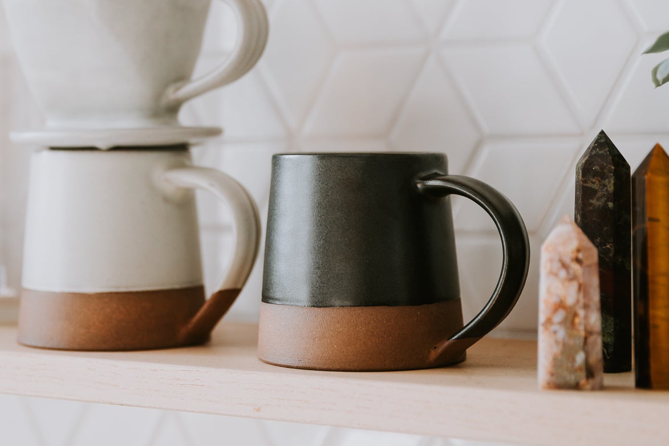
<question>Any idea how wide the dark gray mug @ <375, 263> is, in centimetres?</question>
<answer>11.8</answer>
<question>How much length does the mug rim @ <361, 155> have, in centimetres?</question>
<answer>7.8</answer>
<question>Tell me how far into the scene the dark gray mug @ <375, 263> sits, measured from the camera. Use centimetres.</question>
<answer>73.4</answer>
